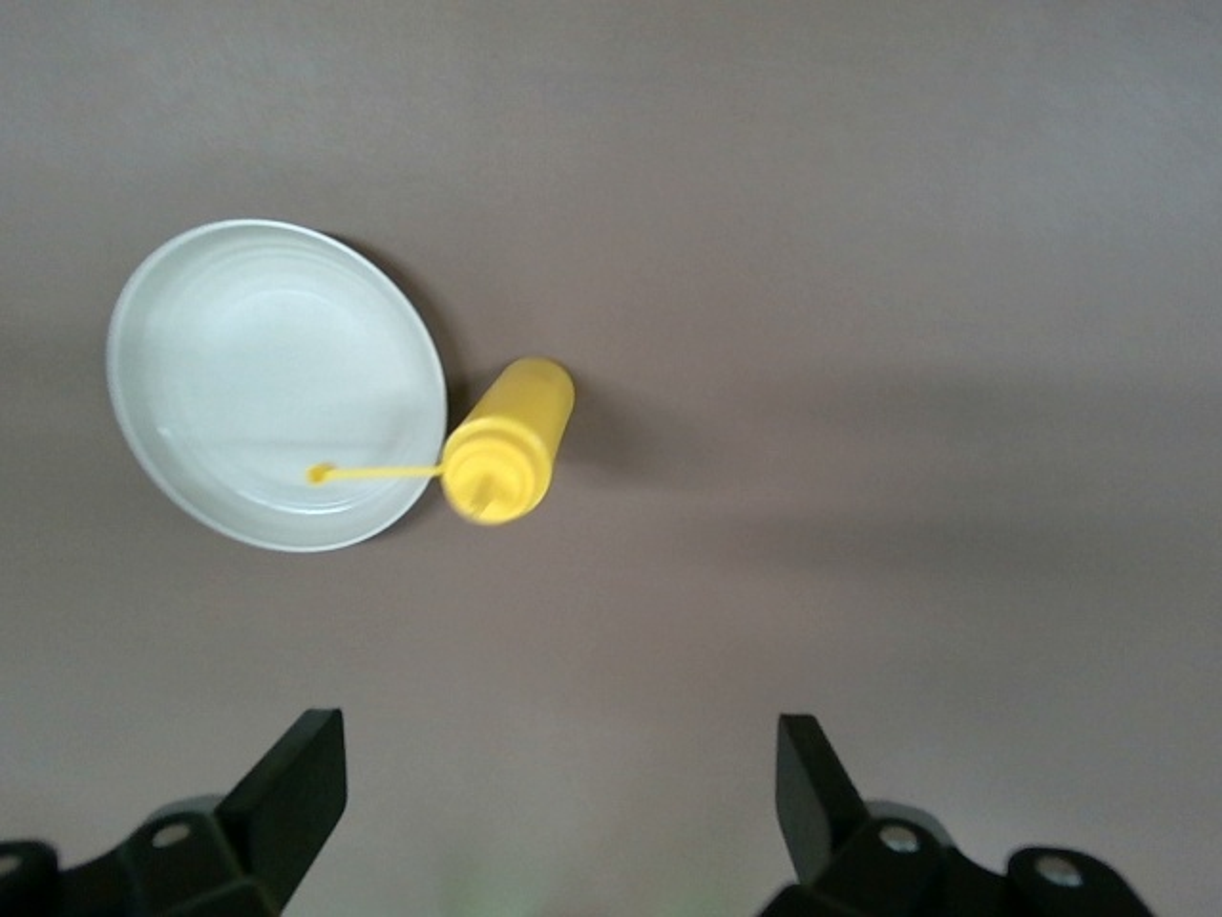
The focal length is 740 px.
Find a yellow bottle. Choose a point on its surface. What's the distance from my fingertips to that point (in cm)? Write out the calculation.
Where the fingertips would meet: pixel (566, 730), depth ~ 16.4 cm
Yellow bottle: pixel (499, 457), depth ~ 30.4 cm
Ahead = object depth - fingertip depth = 30.4 - 16.4 = 14.0 cm
Right of the fingertips ~ -3.7 cm
Down from the fingertips ~ -6.1 cm
Distance = sqrt(ahead**2 + right**2 + down**2) = sqrt(14.0**2 + (-3.7)**2 + (-6.1)**2) = 15.7 cm
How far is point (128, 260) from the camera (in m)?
0.43
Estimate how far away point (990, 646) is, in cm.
48.8
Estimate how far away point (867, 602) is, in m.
0.48
